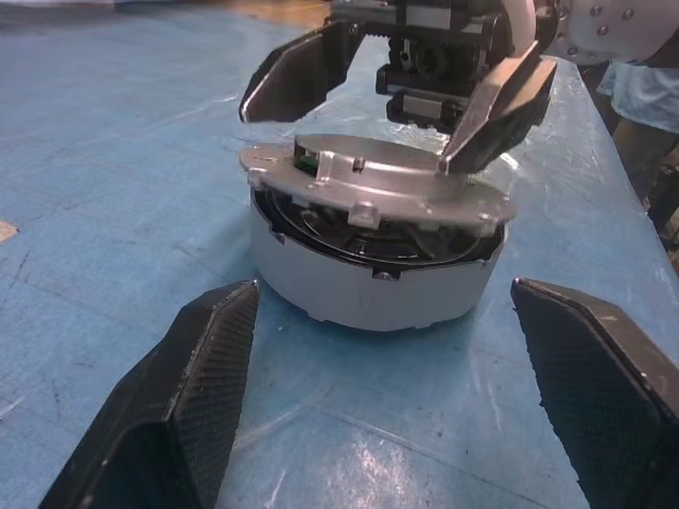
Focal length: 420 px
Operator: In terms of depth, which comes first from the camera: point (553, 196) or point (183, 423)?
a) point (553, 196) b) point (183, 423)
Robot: b)
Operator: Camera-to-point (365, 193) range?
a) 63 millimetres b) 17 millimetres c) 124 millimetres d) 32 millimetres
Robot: c)
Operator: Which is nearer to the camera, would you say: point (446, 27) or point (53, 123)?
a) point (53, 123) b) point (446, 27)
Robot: b)
